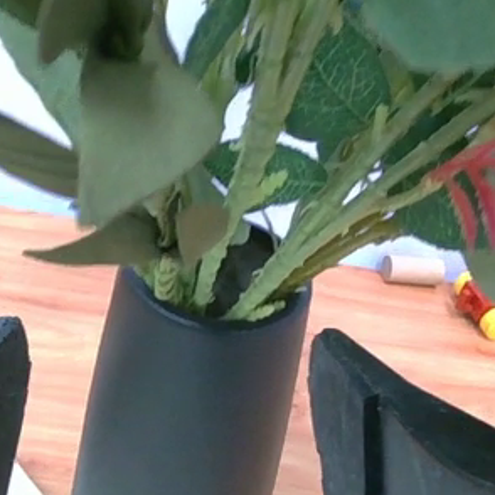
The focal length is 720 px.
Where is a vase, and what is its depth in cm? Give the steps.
Pixel: (186, 473)
Edge pixels: (79, 443), (274, 480)
Size in the image = √((274 - 79)² + (480 - 443)²) = 198 px
Actual size ≈ 8.4 cm
Distance from the camera = focal length · actual size / size in the image = 720 · 8.4 / 198 = 30.5 cm
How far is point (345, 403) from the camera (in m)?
0.11
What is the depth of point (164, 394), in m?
0.26
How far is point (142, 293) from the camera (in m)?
0.25
